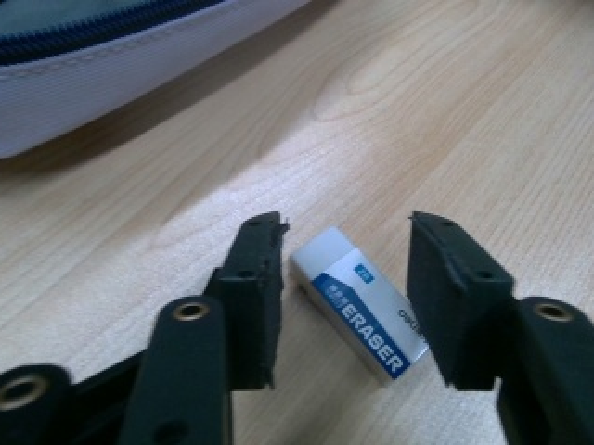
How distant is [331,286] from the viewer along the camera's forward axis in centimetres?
11.0

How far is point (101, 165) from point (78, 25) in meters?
0.050

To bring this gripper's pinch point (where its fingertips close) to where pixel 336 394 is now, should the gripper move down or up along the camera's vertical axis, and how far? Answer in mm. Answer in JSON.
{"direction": "down", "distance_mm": 37}

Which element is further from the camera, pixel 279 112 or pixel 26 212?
pixel 279 112

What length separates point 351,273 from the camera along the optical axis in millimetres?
112

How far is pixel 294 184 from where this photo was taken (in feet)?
0.452

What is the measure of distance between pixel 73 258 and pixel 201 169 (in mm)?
48

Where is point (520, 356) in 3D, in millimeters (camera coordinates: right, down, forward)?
(36, 22, 63)

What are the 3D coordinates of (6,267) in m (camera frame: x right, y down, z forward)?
(-0.083, 0.013, 0.116)

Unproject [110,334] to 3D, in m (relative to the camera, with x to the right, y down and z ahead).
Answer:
(-0.050, 0.030, 0.109)

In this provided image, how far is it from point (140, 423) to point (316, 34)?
0.174m

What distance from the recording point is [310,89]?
162 millimetres

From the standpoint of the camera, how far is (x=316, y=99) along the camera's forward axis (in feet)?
0.523

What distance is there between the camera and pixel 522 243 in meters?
0.132

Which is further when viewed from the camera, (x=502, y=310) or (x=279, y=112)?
(x=279, y=112)

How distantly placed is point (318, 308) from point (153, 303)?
0.046m

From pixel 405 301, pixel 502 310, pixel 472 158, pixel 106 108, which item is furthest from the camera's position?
pixel 472 158

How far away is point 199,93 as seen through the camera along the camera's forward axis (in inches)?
6.14

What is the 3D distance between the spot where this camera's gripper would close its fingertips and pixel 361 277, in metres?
0.010

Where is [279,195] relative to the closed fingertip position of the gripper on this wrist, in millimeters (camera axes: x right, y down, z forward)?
(-18, -17, 22)

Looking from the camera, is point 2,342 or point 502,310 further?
point 2,342

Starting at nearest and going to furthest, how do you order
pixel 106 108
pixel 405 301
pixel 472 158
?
pixel 405 301, pixel 106 108, pixel 472 158

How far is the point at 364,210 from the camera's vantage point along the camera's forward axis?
0.134 m

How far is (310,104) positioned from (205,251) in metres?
0.073

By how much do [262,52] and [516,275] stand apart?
0.131 metres

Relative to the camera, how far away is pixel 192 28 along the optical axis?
0.117 metres

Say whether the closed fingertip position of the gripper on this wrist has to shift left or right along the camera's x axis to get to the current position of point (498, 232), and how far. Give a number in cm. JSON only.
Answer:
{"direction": "right", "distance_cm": 5.6}
